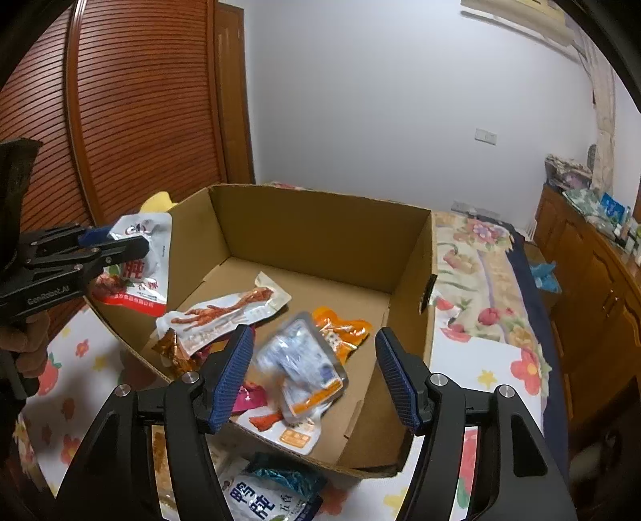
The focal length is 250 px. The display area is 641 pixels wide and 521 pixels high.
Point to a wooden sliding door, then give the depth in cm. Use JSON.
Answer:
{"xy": [140, 112], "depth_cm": 61.3}

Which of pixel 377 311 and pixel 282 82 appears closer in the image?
pixel 377 311

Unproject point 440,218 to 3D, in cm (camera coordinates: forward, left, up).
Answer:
(106.8, -61.1, 22.7)

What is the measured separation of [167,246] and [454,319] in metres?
0.694

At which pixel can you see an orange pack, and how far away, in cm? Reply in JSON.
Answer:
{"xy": [341, 332], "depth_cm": 24.7}

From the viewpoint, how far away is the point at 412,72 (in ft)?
4.012

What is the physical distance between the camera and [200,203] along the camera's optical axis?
31.9 centimetres

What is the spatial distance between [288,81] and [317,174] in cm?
87.0

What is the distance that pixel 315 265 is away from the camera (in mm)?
329

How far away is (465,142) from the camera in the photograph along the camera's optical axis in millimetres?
1372

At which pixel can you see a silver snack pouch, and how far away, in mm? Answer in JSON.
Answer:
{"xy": [301, 365], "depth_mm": 200}

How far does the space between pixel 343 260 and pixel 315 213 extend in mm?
69

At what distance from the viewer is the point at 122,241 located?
0.143m

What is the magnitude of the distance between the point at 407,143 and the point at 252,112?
136.5cm

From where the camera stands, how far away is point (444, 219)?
1058 mm

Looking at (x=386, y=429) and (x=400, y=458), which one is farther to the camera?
(x=386, y=429)

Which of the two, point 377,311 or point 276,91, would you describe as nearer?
point 377,311

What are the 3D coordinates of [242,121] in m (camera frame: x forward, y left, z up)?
(1.807, 0.619, 1.246)

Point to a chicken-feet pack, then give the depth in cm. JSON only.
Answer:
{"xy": [228, 313], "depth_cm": 27.4}

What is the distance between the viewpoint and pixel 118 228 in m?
0.163

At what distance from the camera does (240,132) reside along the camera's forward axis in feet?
6.053

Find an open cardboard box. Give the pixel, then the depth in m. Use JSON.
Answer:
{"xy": [320, 224], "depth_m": 0.292}
